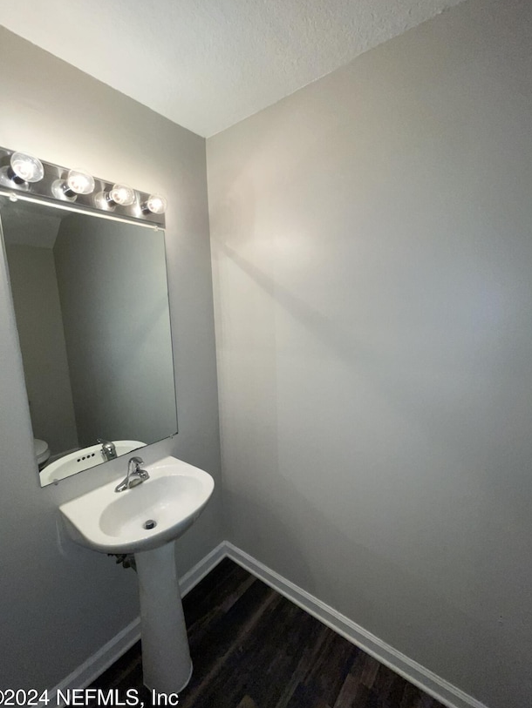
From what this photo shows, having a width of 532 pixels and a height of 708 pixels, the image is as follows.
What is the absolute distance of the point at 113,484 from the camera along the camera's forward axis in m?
1.28

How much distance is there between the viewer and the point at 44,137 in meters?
1.04

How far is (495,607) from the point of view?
39.5 inches

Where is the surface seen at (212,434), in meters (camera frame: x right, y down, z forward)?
(-0.33, 0.50, 1.76)

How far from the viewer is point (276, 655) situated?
4.28 ft

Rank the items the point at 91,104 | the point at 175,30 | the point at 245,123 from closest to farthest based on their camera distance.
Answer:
the point at 175,30, the point at 91,104, the point at 245,123

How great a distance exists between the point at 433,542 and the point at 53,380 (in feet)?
5.28

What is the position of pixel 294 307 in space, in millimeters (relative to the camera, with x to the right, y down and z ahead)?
(132, -212, 1353)

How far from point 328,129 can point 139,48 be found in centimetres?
72

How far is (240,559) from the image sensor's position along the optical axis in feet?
5.92

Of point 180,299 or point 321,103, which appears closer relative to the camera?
point 321,103

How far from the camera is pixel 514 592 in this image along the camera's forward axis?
97 cm

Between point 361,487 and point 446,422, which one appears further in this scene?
point 361,487

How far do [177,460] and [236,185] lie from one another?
4.72 feet

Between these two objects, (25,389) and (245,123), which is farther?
(245,123)

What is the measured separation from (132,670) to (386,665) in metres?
1.14

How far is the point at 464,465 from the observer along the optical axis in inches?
40.1

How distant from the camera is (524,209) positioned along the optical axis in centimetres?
85

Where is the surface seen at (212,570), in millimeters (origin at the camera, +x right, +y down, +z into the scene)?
(-335, 1361, 1776)

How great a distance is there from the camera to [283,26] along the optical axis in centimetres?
97

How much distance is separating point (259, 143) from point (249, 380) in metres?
1.15

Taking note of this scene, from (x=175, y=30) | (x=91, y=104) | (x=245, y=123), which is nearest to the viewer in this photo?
(x=175, y=30)

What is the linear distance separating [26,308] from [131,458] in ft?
2.48
